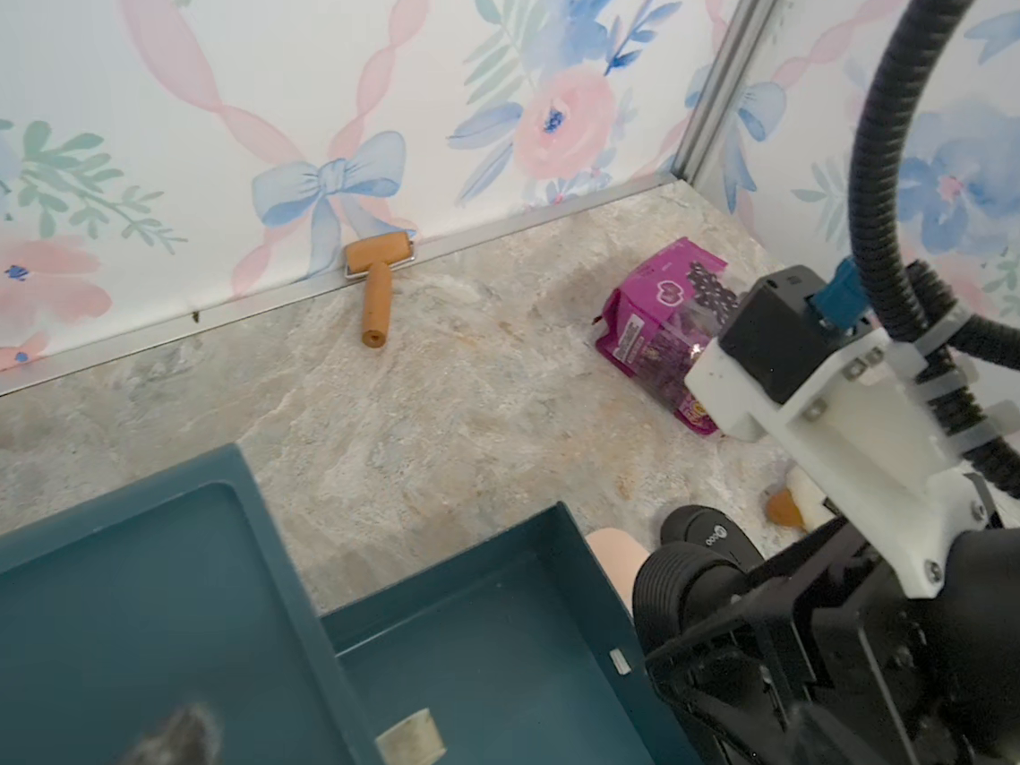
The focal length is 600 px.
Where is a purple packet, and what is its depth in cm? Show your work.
Location: (670, 305)
Edge pixels: (642, 386), (725, 287)
Size in the image = √((725 - 642)² + (386 - 287)²) = 129 px
Physical size ≈ 11.3 cm
Depth = focal length × physical size / size in the image = 600 × 11.3 / 129 = 52.6 cm
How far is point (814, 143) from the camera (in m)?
0.694
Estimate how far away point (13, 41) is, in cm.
34.1
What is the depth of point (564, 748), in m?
0.355
